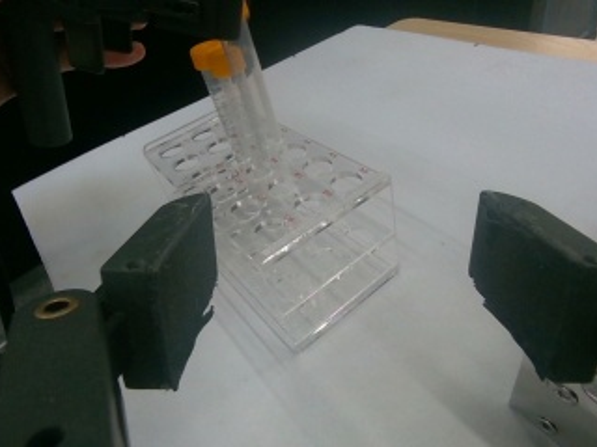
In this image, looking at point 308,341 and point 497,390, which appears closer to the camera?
point 497,390

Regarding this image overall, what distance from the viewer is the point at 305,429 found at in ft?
0.617

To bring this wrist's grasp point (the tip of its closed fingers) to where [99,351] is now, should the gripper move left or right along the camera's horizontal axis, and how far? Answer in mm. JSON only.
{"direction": "left", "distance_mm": 42}

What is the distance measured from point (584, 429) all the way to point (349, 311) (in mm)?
119

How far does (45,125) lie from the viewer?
0.242 metres

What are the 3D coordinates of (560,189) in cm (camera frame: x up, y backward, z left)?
(2.3, -26.6, -17.8)

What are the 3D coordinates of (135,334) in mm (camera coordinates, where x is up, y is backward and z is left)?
(-19, -72, 28)

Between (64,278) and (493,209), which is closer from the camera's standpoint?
(493,209)

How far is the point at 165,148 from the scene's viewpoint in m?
0.278

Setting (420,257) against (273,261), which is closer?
(273,261)

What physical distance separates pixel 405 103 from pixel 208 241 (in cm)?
34.9

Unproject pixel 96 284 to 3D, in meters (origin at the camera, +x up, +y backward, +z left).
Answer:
(-0.043, -0.295, 0.144)

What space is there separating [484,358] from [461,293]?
0.132 ft

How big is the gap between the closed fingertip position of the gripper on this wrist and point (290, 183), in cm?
11.0

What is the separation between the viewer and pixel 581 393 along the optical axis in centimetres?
13.3

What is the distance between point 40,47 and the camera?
0.219 meters

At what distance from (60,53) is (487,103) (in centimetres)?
33.5

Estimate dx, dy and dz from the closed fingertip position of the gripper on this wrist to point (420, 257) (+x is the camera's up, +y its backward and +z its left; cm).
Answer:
(-1.5, -13.7, -6.3)

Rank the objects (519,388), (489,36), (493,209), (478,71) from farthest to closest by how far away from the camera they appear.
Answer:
1. (489,36)
2. (478,71)
3. (519,388)
4. (493,209)

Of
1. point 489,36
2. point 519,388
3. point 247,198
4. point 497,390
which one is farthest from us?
point 489,36

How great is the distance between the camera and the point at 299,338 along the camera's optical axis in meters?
0.224

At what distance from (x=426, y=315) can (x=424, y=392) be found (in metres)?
0.043

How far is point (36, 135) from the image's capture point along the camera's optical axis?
0.245 metres

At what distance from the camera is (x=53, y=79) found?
0.761 feet

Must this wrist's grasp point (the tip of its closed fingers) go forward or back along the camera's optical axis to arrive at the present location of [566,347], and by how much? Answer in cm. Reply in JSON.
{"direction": "back", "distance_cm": 4.1}

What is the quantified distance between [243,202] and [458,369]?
13.6 cm

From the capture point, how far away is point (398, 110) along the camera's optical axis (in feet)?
1.274
